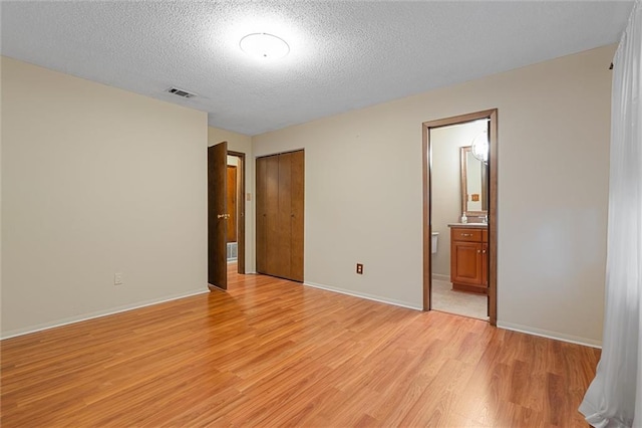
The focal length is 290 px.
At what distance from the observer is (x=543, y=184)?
262 cm

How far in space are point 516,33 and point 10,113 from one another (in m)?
4.26

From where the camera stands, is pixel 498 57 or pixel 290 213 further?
pixel 290 213

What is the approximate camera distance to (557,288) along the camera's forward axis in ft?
8.38

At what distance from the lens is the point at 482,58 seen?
8.41ft

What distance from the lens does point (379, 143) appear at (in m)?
3.69

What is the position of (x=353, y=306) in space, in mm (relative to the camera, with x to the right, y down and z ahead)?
(386, 1098, 3461)

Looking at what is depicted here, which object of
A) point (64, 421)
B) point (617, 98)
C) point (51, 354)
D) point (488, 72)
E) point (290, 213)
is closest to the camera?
point (64, 421)

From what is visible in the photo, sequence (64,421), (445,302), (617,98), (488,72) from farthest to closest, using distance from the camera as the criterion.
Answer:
(445,302) > (488,72) > (617,98) > (64,421)

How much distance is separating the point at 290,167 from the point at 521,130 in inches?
123

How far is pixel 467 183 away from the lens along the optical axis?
458 cm

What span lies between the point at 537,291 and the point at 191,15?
3567 millimetres

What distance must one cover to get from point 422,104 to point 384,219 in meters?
1.39

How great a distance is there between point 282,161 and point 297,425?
3.95m

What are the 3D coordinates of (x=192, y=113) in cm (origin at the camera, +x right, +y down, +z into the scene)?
(-171, -134, 389)

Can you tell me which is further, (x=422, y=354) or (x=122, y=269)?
(x=122, y=269)

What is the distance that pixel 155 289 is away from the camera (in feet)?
11.7

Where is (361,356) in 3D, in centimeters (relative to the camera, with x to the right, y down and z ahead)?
(32, 110, 227)

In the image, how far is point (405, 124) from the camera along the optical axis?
3.46 m

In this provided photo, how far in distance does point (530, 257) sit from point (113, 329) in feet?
13.0

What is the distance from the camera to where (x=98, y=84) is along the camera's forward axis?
3096 millimetres

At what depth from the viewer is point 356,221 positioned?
392 centimetres

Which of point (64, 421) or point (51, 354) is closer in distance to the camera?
point (64, 421)
